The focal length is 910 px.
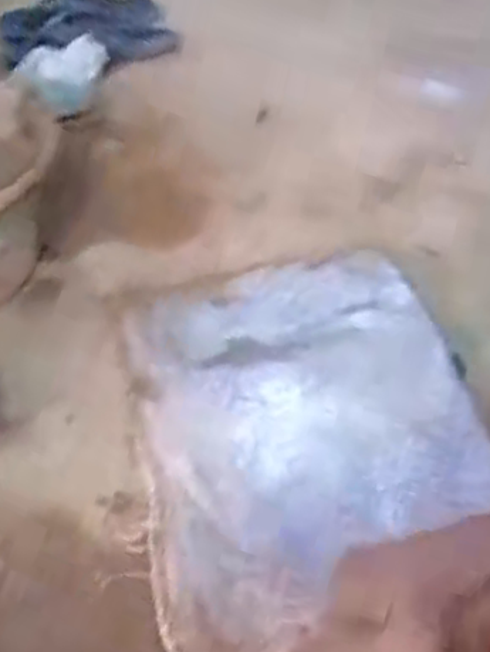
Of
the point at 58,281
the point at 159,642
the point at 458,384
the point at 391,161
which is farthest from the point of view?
the point at 391,161

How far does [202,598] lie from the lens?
2.289ft

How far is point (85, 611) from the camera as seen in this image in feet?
2.313

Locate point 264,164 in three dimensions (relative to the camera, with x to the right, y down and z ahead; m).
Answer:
(0.029, -0.232, 1.294)

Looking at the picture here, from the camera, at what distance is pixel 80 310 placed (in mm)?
965

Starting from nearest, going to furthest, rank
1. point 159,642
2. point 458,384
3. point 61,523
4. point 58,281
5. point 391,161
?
1. point 159,642
2. point 61,523
3. point 458,384
4. point 58,281
5. point 391,161

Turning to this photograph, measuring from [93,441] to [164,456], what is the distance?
7.0 cm

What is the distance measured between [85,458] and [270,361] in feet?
0.618

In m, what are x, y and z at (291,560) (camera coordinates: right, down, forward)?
(0.036, 0.181, 0.717)

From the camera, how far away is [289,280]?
924 mm

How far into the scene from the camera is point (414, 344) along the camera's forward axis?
87.2 centimetres

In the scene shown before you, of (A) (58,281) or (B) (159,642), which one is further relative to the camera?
(A) (58,281)

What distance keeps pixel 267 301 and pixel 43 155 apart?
30.4cm

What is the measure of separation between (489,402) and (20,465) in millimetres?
421

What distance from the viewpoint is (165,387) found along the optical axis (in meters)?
0.835

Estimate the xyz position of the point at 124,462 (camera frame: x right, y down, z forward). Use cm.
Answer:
(-10.3, 11.6, 79.0)

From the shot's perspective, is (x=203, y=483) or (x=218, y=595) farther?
(x=203, y=483)

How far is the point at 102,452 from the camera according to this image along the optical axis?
0.800 meters

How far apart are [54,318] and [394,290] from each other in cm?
35.0

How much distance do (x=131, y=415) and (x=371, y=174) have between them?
0.552 m

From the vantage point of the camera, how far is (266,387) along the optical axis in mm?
831

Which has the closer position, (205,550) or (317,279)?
(205,550)

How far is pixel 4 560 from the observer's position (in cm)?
73.4
